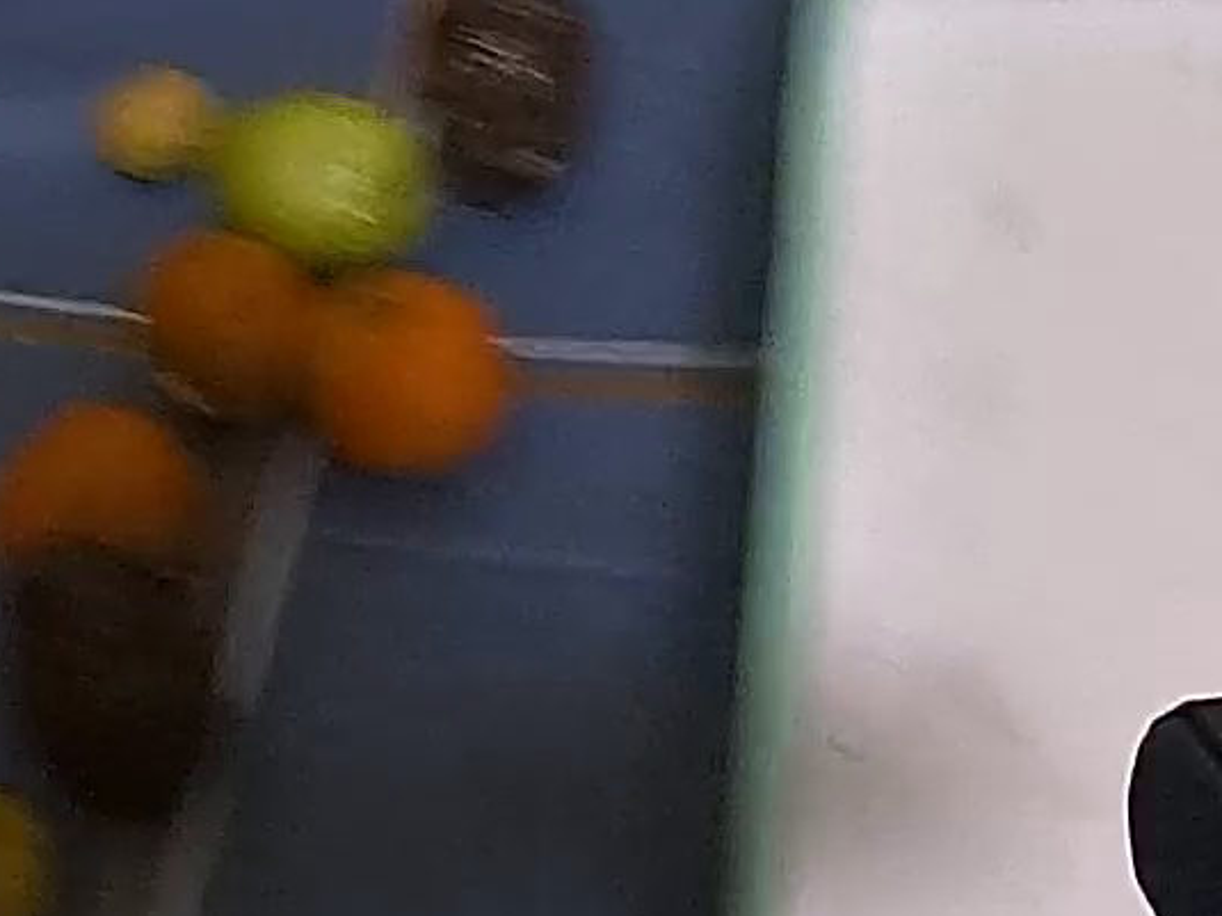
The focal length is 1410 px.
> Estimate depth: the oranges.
I'd say 23.1 centimeters.
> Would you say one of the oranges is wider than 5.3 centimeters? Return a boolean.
False
